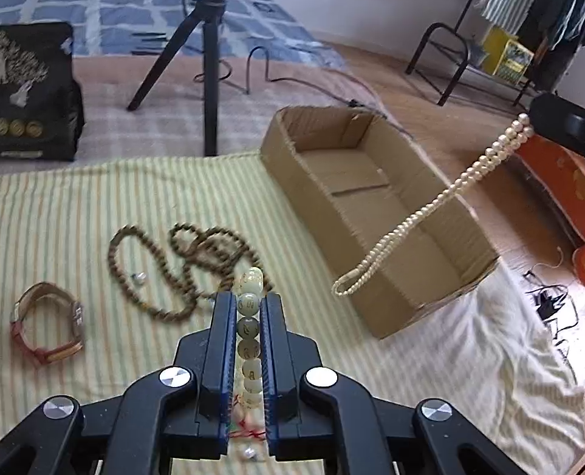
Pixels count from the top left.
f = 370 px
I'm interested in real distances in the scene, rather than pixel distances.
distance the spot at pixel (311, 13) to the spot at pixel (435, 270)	67.9 inches
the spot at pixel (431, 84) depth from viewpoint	73.3 inches
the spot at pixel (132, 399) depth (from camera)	2.7 inches
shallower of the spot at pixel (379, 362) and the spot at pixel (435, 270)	the spot at pixel (379, 362)
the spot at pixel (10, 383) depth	7.4 inches
